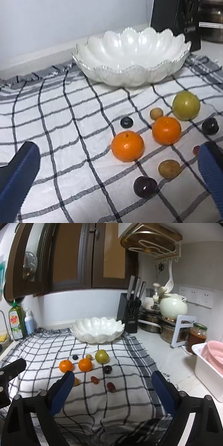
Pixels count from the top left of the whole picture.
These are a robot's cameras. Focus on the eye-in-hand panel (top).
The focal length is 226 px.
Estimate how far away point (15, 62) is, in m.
0.602
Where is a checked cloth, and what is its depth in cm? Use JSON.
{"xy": [55, 127], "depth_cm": 39.5}
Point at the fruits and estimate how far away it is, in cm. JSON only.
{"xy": [127, 146], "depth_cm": 29.6}
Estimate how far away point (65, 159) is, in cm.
32.1
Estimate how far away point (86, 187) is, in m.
0.271
